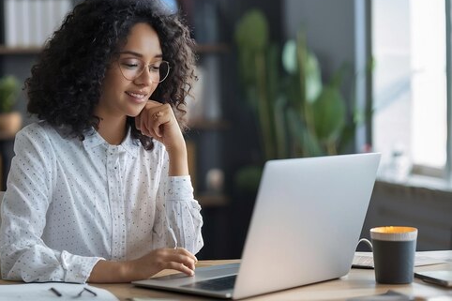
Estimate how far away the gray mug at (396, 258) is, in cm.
183.3
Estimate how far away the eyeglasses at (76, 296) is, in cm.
175.2
